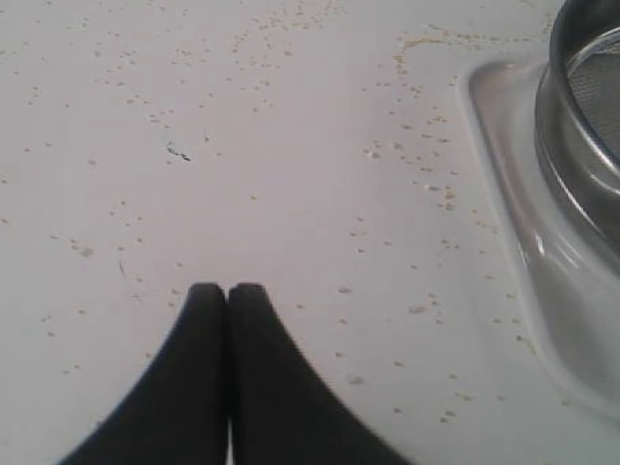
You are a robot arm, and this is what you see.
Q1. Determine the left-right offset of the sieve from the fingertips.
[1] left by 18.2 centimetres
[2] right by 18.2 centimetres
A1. 2

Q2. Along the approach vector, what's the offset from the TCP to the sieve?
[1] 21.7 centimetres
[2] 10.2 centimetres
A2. 1

